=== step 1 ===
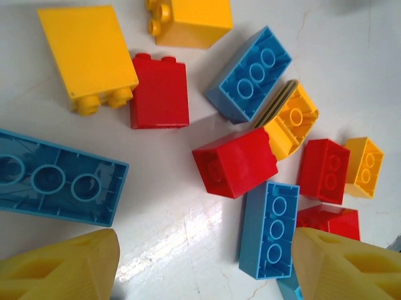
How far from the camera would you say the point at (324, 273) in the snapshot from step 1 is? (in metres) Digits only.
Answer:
0.070
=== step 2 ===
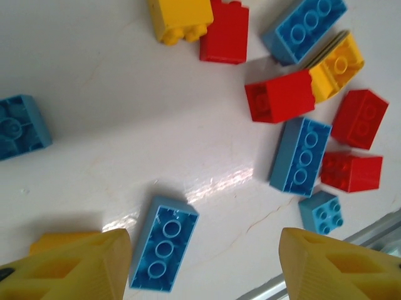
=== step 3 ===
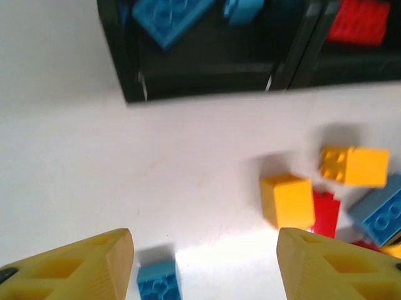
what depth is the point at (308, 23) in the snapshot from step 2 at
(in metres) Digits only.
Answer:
0.189
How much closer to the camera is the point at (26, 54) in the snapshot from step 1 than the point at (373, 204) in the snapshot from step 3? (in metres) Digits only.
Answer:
0.099
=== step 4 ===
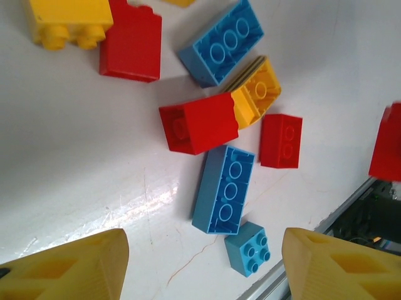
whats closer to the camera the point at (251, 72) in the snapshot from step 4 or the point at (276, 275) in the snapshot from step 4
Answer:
point at (251, 72) in the snapshot from step 4
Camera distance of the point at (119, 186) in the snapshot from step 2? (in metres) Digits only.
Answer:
0.180
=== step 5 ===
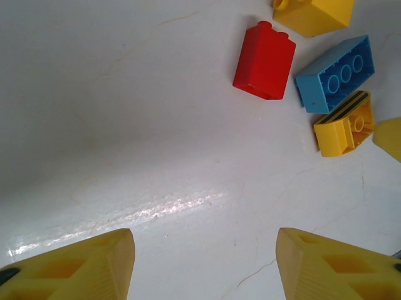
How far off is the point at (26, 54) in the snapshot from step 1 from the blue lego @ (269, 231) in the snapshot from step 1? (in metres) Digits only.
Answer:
0.174
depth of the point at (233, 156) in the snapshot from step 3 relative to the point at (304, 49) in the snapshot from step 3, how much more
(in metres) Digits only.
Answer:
0.060
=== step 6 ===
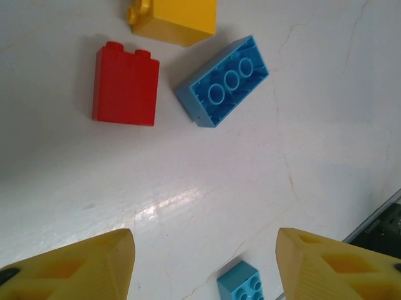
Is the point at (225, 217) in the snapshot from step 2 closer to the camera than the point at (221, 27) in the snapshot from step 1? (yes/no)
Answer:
No.
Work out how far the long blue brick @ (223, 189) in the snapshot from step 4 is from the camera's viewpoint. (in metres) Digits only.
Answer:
0.178
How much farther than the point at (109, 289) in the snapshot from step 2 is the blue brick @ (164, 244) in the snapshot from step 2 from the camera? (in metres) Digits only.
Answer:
0.103
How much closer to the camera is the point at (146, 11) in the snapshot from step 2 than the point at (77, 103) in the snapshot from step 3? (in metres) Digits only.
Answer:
0.030
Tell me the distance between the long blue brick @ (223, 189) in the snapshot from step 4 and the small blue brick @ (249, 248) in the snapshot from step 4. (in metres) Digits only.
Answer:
0.061
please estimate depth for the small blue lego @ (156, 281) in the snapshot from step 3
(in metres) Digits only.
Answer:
0.197
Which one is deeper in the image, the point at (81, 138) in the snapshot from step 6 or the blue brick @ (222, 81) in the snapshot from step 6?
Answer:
blue brick @ (222, 81) in the snapshot from step 6
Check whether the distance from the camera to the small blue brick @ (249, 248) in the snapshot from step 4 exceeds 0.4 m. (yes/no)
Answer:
No.
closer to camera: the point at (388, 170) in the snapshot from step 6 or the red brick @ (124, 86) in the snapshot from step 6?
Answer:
red brick @ (124, 86) in the snapshot from step 6
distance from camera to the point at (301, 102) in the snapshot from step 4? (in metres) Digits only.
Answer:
0.265
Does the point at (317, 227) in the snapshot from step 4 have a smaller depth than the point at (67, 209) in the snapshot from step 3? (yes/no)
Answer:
No.
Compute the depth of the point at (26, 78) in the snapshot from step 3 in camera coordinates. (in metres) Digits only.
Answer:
0.191
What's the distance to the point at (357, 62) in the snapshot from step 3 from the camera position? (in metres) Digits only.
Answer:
0.180
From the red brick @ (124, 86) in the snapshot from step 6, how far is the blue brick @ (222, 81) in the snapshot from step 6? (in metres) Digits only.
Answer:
0.062
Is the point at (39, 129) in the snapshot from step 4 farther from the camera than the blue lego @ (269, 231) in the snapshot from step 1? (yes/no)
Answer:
No.
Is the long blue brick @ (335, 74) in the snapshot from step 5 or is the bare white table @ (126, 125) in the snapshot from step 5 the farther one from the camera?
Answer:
long blue brick
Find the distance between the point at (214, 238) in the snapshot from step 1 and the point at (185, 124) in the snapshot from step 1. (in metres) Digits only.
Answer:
0.082
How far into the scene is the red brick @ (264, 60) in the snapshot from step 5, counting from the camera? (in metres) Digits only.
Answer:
0.150
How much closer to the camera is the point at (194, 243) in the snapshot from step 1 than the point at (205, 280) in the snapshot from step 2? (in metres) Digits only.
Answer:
0.056
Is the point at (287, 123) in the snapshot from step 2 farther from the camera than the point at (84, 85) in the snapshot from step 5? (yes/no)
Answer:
Yes.
